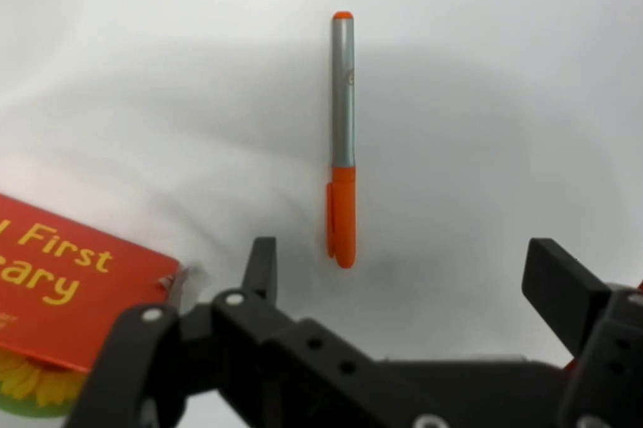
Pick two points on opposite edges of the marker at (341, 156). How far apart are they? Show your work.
Actual size ≈ 13.9 cm
Endpoints: (341, 12), (341, 268)
Size in pixels = 268 - 12 = 256 px
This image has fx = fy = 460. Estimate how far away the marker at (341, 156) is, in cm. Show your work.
Depth = focal length × actual size / size in pixels = 460 × 13.9 / 256 = 25.0 cm
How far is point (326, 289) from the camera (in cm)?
28.8
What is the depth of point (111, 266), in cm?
23.9
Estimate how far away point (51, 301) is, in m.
0.201
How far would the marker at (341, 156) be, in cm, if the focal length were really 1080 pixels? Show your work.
Depth = focal length × actual size / size in pixels = 1080 × 13.9 / 256 = 58.6 cm
